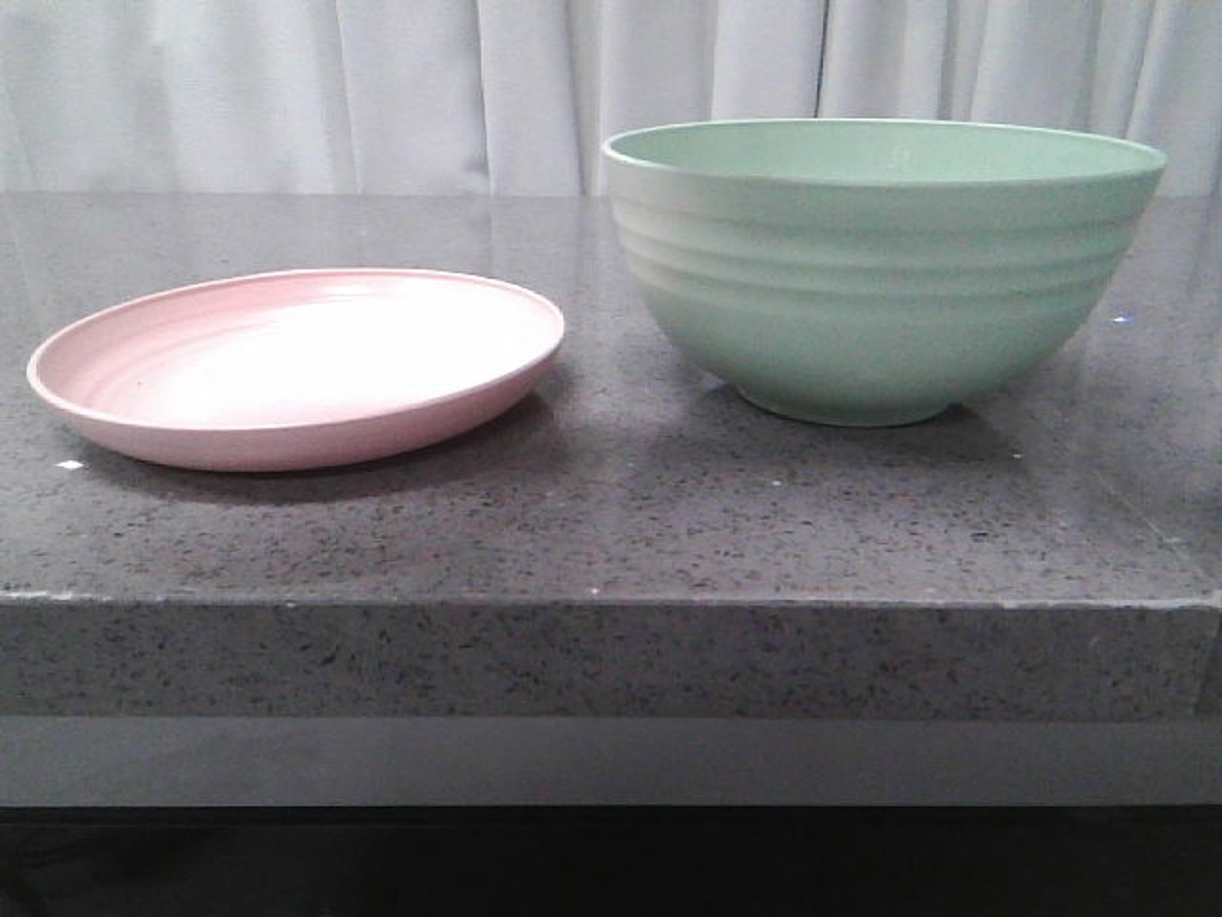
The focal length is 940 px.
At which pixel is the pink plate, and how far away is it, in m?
(174, 379), 0.394 m
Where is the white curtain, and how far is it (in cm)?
(98, 96), 80.4 cm
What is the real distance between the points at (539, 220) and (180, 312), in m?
0.460
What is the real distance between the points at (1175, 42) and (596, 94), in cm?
48.4
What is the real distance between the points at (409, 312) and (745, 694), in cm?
27.4
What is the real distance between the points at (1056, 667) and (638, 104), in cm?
66.3
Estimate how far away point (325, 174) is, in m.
0.839
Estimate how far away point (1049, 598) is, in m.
0.250
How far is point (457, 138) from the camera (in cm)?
81.7
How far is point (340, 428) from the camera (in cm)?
28.7
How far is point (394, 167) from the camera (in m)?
0.826
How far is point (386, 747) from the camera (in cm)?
29.3
